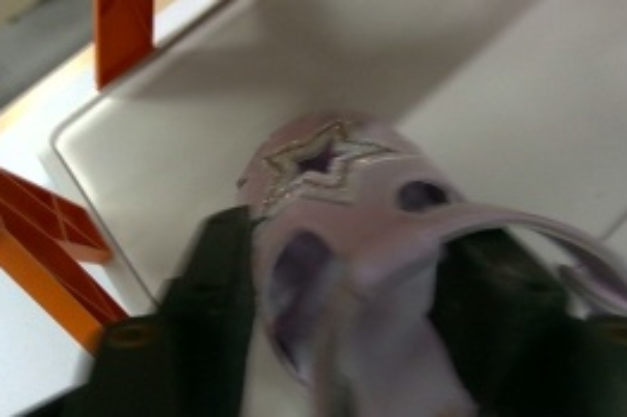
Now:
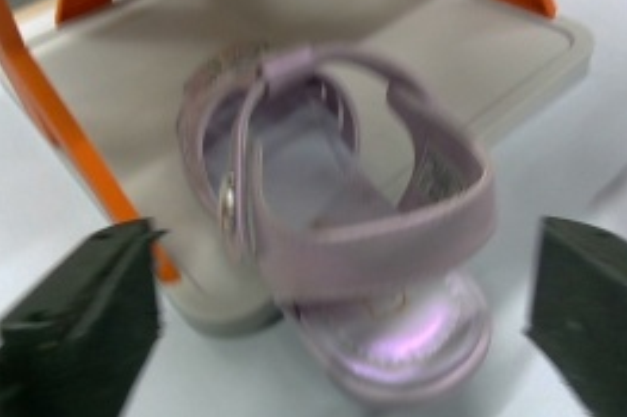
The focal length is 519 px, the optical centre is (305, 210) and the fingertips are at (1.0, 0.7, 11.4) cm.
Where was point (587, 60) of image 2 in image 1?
out of view
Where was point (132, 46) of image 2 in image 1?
[183, 105]
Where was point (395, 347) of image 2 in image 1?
out of view
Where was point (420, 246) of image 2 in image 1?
out of view
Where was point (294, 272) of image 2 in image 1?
out of view
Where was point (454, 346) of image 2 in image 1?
out of view
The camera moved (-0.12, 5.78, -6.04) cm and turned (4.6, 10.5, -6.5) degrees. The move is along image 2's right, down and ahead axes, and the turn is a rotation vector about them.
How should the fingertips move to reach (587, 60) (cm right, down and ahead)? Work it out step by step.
Same point in image 1: out of view, so can't triangulate
Estimated depth ≈ 25.6 cm
Right of the camera = (x - centre x) · depth / focal length = (587 - 305) · 25.6 / 519 = 13.9 cm
Down from the camera = (y - centre y) · depth / focal length = (60 - 210) · 25.6 / 519 = -7.4 cm
Offset = (right, down, depth) - fingertips = (13.9, -7.4, 25.6) - (1.0, 0.7, 11.4) = (12.9, -8.1, 14.2) cm
Between the fingers? no
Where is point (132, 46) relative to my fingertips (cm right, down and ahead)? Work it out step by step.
Same point in image 1: (183, 105)
Lens distortion: small
Corrected for the turn = (183, 105) rotated by (-4.6, -10.5, 6.5) degrees = (91, 124)
Parallax in y = 124 - 46 = 78 px
Pixels from centre = 124 - 210 = -86 px
Depth = (focal length · move down - pixels from centre · move ahead) / parallax = (519 · 5.78 - (-86) · (-6.04)) / 78 = (2999.82 - 519.44) / 78 = 2480.38 / 78 = 31.8 cm
Right of the camera = (x - centre x) · depth / focal length = (132 - 305) · 31.8 / 519 = -10.6 cm
Down from the camera = (y - centre y) · depth / focal length = (46 - 210) · 31.8 / 519 = -10.0 cm
Offset = (right, down, depth) - fingertips = (-10.6, -10.0, 31.8) - (1.0, 0.7, 11.4) = (-11.6, -10.7, 20.4) cm
Between the fingers? no
